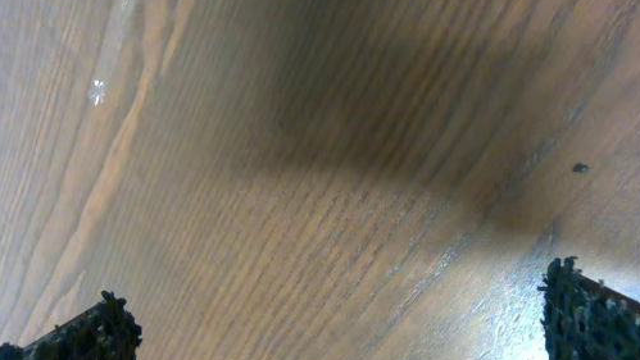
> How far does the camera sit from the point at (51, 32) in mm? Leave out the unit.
260
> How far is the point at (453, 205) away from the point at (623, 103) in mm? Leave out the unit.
60
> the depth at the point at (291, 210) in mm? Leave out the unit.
182
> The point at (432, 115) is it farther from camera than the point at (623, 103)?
Yep.
